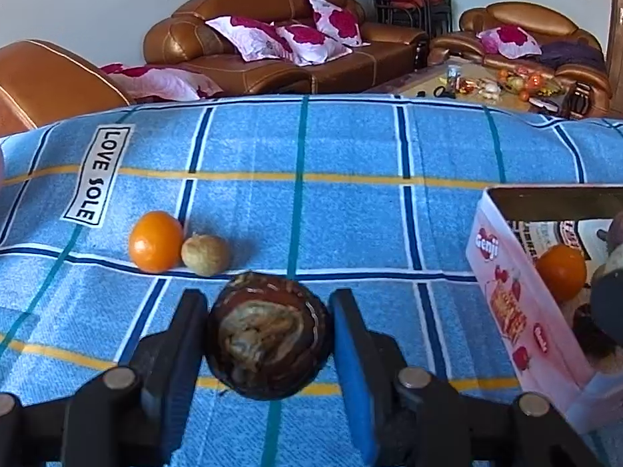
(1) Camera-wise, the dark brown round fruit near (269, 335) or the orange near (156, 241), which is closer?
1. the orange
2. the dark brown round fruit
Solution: 2
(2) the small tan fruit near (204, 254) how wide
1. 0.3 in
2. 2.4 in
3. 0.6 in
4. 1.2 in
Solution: 4
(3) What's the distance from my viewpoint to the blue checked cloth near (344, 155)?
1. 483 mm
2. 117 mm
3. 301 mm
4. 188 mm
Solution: 3
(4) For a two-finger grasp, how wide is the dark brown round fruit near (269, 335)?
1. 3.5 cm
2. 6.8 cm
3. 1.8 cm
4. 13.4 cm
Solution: 1
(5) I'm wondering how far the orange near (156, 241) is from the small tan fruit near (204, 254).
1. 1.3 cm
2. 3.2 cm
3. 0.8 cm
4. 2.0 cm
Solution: 2
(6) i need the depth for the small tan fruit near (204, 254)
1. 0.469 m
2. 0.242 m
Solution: 2
